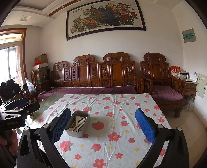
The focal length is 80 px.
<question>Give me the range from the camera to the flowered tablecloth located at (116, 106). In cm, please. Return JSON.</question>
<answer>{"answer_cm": 66.9}</answer>
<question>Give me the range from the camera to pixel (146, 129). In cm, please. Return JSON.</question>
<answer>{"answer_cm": 7.3}</answer>
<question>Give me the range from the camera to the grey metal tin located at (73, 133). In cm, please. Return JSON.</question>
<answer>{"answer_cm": 36.6}</answer>
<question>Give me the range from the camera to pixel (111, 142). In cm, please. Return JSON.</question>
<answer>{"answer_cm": 34.0}</answer>
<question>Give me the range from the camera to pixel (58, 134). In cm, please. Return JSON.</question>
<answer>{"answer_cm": 6.9}</answer>
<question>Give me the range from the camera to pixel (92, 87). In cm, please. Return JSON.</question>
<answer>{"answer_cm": 149.4}</answer>
